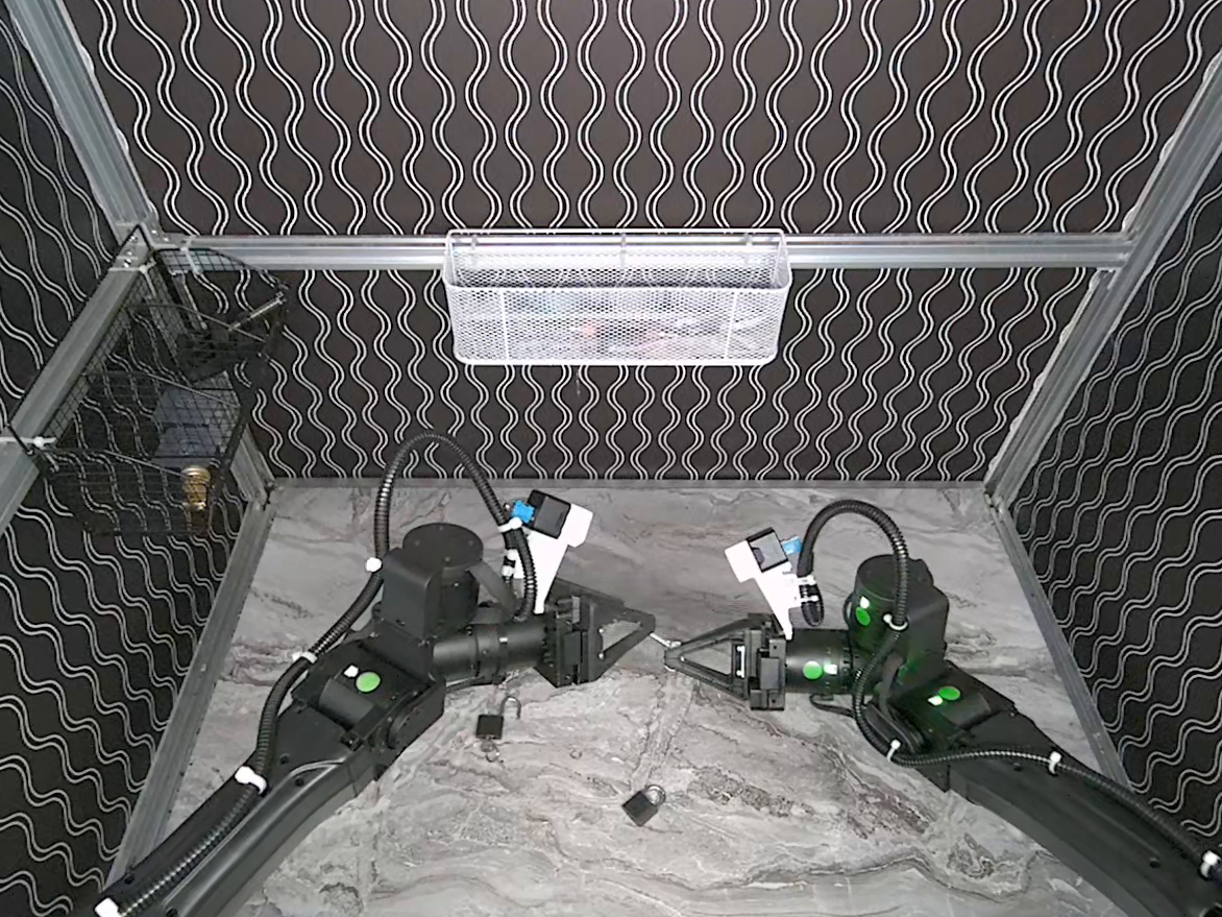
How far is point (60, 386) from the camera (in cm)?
76.7
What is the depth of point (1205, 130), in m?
0.822
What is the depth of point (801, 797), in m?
0.912
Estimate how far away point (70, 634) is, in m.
0.812
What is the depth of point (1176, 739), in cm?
87.7
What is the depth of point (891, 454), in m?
1.220
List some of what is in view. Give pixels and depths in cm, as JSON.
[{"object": "black padlock", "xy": [487, 726], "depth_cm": 95.9}, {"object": "black padlock farther back", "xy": [641, 806], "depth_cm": 89.7}, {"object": "brass fitting in basket", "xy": [195, 477], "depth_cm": 82.5}]
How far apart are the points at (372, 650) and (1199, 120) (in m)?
1.000
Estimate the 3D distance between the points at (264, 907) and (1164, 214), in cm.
127.0
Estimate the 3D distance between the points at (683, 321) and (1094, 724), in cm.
75.1
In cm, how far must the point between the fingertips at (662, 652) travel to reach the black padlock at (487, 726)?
34.7
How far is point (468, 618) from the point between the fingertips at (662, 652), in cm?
20.3
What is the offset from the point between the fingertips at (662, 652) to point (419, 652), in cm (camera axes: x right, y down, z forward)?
-18.4, -1.7, -15.3
